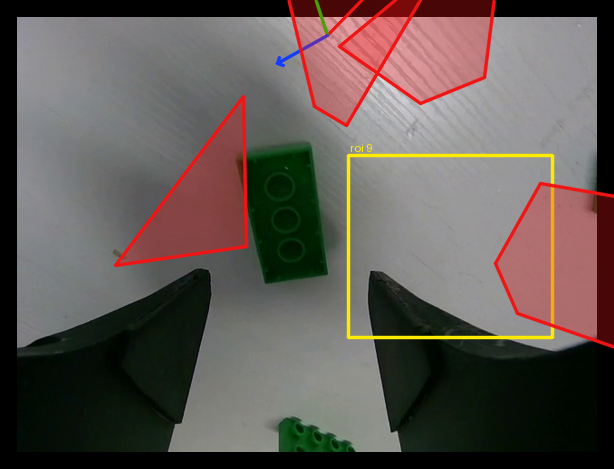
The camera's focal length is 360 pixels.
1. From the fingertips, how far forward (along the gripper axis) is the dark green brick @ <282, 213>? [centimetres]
2.8
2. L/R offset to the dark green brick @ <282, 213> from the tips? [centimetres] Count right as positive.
-0.3
